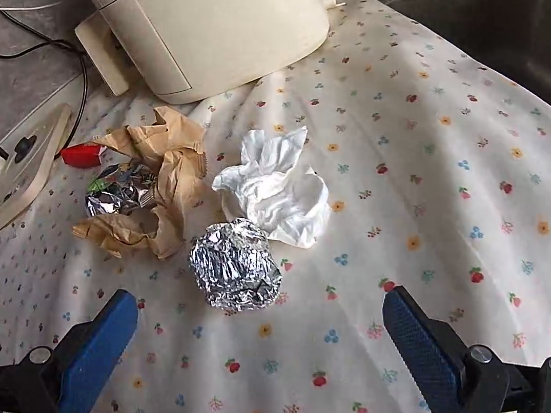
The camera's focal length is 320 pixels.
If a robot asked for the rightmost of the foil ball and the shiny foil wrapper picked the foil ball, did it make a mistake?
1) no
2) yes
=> 1
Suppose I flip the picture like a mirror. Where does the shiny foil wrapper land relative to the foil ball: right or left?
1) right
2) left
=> 1
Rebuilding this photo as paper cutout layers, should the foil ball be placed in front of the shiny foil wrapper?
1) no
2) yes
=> 2
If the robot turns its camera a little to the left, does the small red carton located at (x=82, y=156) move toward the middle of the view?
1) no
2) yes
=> 2
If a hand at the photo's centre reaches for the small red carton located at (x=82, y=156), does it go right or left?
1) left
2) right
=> 1
